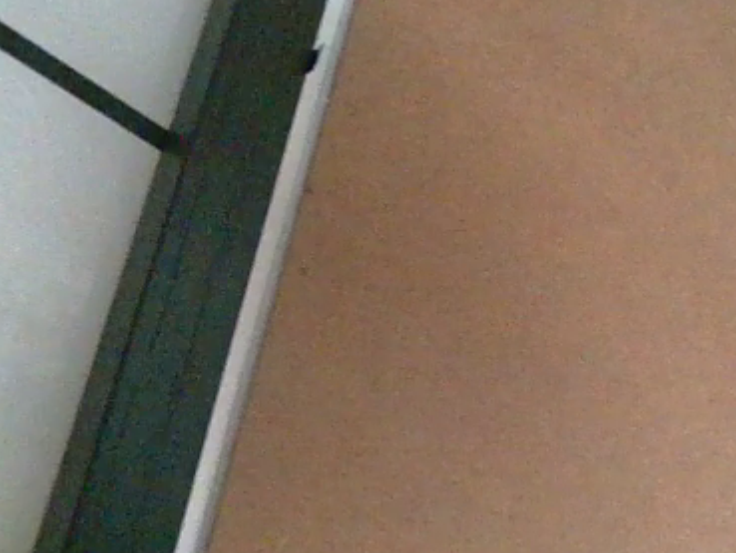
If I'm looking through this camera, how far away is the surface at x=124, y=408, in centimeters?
11.5 cm

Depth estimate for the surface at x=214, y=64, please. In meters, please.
0.133 m

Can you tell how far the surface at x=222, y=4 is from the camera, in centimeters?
13.9 cm

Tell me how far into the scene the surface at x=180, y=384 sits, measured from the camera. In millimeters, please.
122 mm

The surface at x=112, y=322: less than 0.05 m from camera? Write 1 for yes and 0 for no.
0

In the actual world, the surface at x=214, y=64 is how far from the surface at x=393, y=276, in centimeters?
4.8 cm

